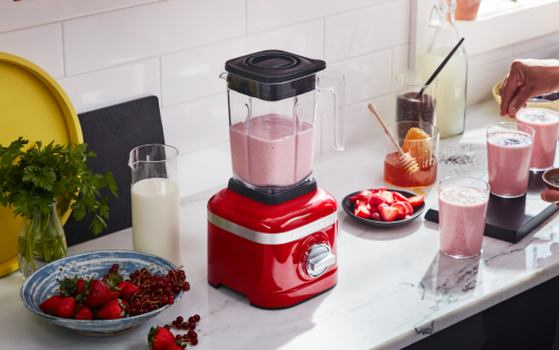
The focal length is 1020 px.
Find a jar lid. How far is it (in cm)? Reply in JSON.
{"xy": [273, 75], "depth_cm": 154.0}
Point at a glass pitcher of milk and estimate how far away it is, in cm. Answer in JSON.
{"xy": [155, 201], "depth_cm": 165.5}
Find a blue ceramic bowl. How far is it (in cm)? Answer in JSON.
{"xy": [92, 271], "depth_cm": 163.7}
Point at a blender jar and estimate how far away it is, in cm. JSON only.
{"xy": [277, 117], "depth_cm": 162.2}
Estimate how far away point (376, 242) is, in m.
1.82
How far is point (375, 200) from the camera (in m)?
1.88
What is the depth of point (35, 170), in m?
1.56
